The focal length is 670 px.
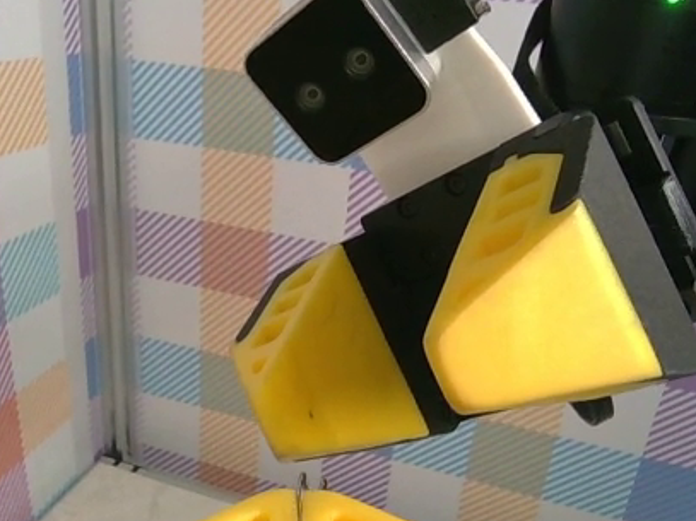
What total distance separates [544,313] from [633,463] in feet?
2.34

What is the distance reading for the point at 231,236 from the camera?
0.79 metres

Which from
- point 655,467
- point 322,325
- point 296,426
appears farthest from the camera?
point 655,467

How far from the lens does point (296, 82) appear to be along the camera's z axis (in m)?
0.19

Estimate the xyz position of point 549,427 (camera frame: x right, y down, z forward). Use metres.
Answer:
(0.221, 0.185, 0.754)

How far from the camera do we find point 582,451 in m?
0.75

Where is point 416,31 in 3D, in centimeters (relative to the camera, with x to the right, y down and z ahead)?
(1.8, -6.0, 18.0)

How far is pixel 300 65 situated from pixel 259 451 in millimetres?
769

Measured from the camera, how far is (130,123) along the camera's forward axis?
2.524ft

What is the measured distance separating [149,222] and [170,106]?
0.15 metres

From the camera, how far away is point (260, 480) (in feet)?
2.94

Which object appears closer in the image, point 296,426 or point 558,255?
point 558,255

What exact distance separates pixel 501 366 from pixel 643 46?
0.499 feet

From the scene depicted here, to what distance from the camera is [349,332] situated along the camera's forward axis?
173 millimetres

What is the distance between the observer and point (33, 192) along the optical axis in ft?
2.25

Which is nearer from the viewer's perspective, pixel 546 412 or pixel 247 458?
pixel 546 412

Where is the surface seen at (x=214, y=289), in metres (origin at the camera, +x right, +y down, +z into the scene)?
(-0.164, 0.036, 0.816)

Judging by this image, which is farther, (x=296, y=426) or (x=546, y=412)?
(x=546, y=412)

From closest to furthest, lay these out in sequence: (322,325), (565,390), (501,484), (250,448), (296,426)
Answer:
(565,390)
(296,426)
(322,325)
(501,484)
(250,448)

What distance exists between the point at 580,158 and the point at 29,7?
653 millimetres

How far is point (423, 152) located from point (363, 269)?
0.124ft

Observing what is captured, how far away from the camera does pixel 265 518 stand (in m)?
0.08

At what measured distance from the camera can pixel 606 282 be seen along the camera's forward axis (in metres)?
0.12
